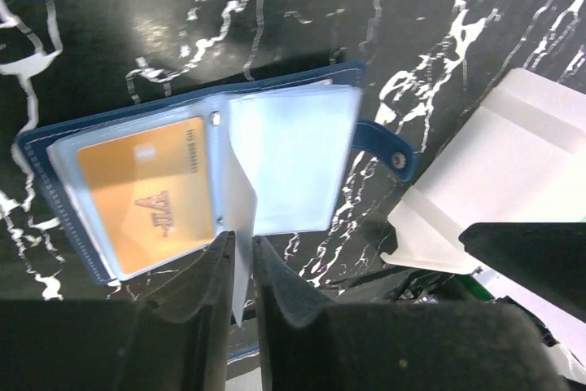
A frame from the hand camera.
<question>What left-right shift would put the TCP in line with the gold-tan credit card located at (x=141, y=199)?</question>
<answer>left by 48 mm</answer>
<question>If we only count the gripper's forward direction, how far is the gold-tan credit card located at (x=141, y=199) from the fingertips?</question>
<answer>24 mm</answer>
